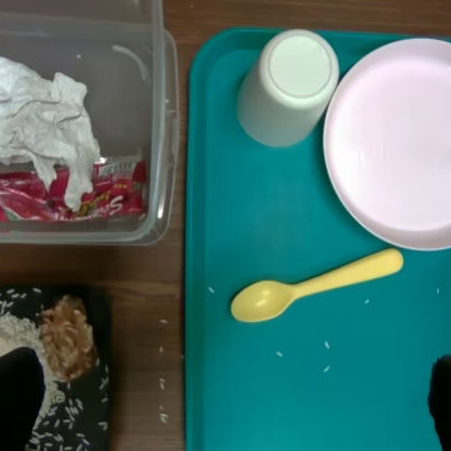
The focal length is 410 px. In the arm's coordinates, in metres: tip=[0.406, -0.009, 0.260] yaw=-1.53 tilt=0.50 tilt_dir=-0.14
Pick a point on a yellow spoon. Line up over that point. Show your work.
Yellow spoon: pixel (263, 300)
Spot straight below the gripper: (206, 274)
Gap right in the picture: about 0.049 m
Gap up in the picture: about -0.020 m
Picture right, in the arm's axes = (cos(yaw), sin(yaw)) = (cos(-1.53), sin(-1.53)) = (0.041, -0.999)
Picture up, in the arm's axes = (-sin(yaw), cos(yaw)) = (0.999, 0.041)
Move = gap right * picture right + gap up * picture up = 0.049 * (0.041, -0.999) + (-0.020) * (0.999, 0.041) = (-0.018, -0.050) m
Target = tip + move = (0.406, -0.009) + (-0.018, -0.050) = (0.388, -0.059) m
Distance to move = sqrt((-0.018)^2 + (-0.050)^2) = 0.053 m
Lined up before moving (within 0.02 m)? 0.053 >= 0.02, so no
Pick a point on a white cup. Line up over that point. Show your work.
White cup: pixel (291, 80)
Spot straight below the gripper: (206, 274)
Gap right in the picture: about 0.053 m
Gap up in the picture: about 0.141 m
Picture right, in the arm's axes = (cos(yaw), sin(yaw)) = (cos(-1.53), sin(-1.53)) = (0.041, -0.999)
Picture up, in the arm's axes = (-sin(yaw), cos(yaw)) = (0.999, 0.041)
Move = gap right * picture right + gap up * picture up = 0.053 * (0.041, -0.999) + 0.141 * (0.999, 0.041) = (0.143, -0.047) m
Target = tip + move = (0.406, -0.009) + (0.143, -0.047) = (0.549, -0.056) m
Distance to move = sqrt(0.143^2 + (-0.047)^2) = 0.151 m
Lined up before moving (within 0.02 m)? 0.151 >= 0.02, so no
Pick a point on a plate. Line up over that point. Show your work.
Plate: pixel (425, 130)
Spot straight below the gripper: (206, 274)
Gap right in the picture: about 0.199 m
Gap up in the picture: about 0.134 m
Picture right, in the arm's axes = (cos(yaw), sin(yaw)) = (cos(-1.53), sin(-1.53)) = (0.041, -0.999)
Picture up, in the arm's axes = (-sin(yaw), cos(yaw)) = (0.999, 0.041)
Move = gap right * picture right + gap up * picture up = 0.199 * (0.041, -0.999) + 0.134 * (0.999, 0.041) = (0.142, -0.193) m
Target = tip + move = (0.406, -0.009) + (0.142, -0.193) = (0.548, -0.202) m
Distance to move = sqrt(0.142^2 + (-0.193)^2) = 0.240 m
Lined up before moving (within 0.02 m)? 0.240 >= 0.02, so no
